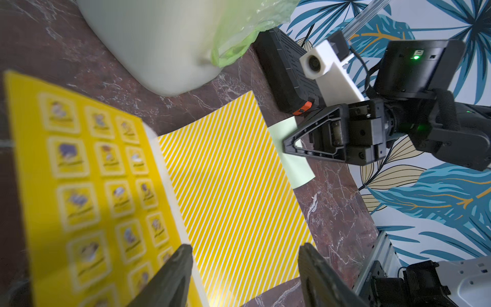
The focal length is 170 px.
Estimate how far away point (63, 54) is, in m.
0.204
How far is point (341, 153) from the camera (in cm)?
21.1
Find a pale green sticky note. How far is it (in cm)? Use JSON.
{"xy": [299, 172], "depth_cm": 20.8}
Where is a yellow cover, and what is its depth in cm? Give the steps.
Location: (248, 229)
Opposite edges: (184, 223), (288, 180)
Size in pixels = √((288 − 184)² + (223 − 180)²) = 113 px
Physical size ≈ 11.7 cm
Depth = focal length × physical size ÷ size in pixels = 170 × 11.7 ÷ 113 = 17.6 cm
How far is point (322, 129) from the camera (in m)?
0.219
